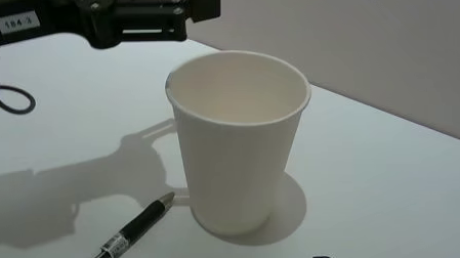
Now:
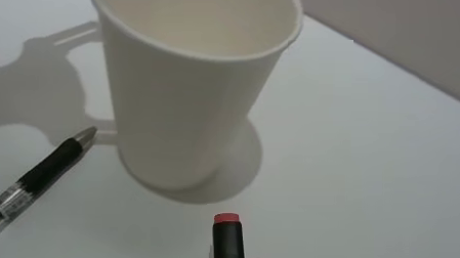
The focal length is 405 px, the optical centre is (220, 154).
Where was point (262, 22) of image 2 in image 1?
[287, 100]
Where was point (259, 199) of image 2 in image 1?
[305, 240]
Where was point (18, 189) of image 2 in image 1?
[120, 236]
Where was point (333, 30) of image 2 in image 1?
[365, 105]
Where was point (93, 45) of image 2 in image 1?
[171, 135]
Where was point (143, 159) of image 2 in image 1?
[209, 208]
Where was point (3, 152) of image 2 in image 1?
[109, 213]
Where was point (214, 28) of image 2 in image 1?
[255, 110]
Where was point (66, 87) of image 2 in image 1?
[151, 166]
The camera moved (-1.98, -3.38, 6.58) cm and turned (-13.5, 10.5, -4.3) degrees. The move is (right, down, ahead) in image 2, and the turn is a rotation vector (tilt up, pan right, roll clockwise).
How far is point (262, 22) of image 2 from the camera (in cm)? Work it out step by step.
Same point in image 1: (287, 100)
Lens distortion: small
With the camera's turn undone = (287, 100) rotated by (13.5, -10.5, 4.3) degrees = (221, 2)
Parallax in x = 221 − 262 = -41 px
Pixels from centre = 221 − 220 = 1 px
Depth = (focal length × move right − pixels from centre × move ahead) ÷ parallax = (405 × (-1.98) − 1 × 6.58) ÷ (-41) = (-801.9 − 6.58) ÷ (-41) = -808.48 ÷ (-41) = 19.7 cm
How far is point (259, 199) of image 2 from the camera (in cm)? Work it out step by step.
Same point in image 1: (305, 240)
Lens distortion: small
With the camera's turn undone = (305, 240) rotated by (13.5, -10.5, 4.3) degrees = (225, 146)
Parallax in y = 146 − 199 = -53 px
Pixels from centre = 146 − 154 = -8 px
Depth = (focal length × move down − pixels from centre × move ahead) ÷ parallax = (405 × (-3.38) − (-8) × 6.58) ÷ (-53) = (-1368.9 − (-52.64)) ÷ (-53) = -1316.26 ÷ (-53) = 24.8 cm
